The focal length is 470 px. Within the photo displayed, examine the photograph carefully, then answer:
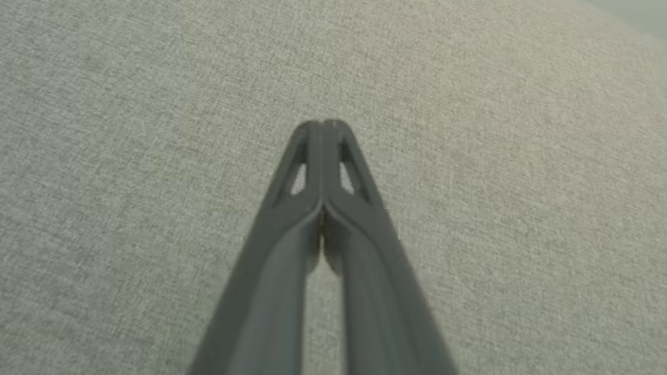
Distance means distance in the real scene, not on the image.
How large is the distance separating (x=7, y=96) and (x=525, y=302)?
0.200 meters

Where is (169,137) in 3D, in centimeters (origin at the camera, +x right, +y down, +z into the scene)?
(-5.9, -1.8, 16.4)

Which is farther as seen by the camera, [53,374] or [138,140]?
[138,140]

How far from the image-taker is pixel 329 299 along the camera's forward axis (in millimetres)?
160

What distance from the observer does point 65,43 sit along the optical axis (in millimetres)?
167

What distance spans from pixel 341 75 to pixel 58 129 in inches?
4.65

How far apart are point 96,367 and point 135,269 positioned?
2.7cm

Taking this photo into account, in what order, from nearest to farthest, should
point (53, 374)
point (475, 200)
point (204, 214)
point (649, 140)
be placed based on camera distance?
point (53, 374)
point (204, 214)
point (475, 200)
point (649, 140)

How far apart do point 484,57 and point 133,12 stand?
0.623 ft

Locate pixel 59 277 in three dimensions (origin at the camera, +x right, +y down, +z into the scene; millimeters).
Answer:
(-78, 26, 134)

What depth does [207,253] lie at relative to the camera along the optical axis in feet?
0.497

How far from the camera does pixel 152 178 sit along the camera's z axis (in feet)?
0.508

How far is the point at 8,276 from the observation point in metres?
0.130

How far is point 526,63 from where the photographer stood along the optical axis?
0.911 feet

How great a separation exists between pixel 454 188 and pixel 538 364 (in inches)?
2.71

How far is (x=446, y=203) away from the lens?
0.195m

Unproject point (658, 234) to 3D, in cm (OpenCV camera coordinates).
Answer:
(15.4, 2.2, 23.4)

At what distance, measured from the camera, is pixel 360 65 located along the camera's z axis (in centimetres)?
22.1

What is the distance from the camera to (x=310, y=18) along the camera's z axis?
22.7 cm

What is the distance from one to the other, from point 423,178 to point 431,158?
1.2 centimetres

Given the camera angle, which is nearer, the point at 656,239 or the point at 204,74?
the point at 204,74

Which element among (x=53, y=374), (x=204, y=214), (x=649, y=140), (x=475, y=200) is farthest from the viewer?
(x=649, y=140)

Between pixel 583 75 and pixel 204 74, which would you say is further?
pixel 583 75
